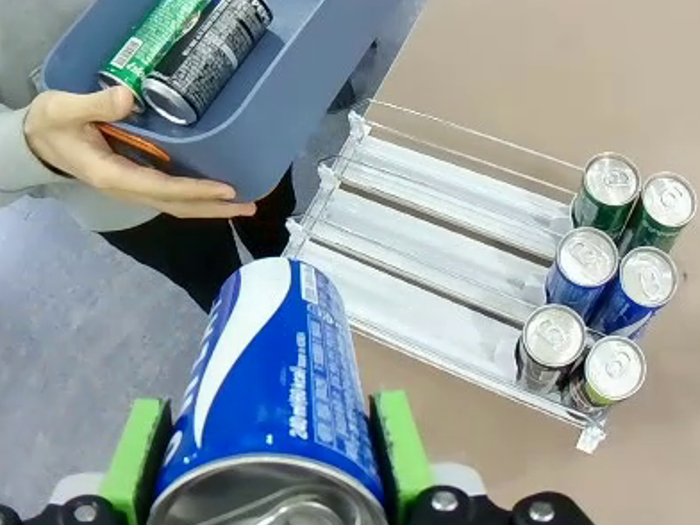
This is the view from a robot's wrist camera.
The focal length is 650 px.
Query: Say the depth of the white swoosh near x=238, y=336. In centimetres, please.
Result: 15.2 cm.
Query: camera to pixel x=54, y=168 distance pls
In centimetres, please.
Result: 43.2 cm.
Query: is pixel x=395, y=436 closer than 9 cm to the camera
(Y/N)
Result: N.
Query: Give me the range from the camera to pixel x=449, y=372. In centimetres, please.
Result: 62.6 cm.
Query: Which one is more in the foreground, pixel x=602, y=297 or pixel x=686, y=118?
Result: Pixel x=602, y=297.
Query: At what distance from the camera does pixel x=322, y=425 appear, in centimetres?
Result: 12.2 cm.
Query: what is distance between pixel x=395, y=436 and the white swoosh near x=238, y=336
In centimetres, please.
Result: 4.6 cm.
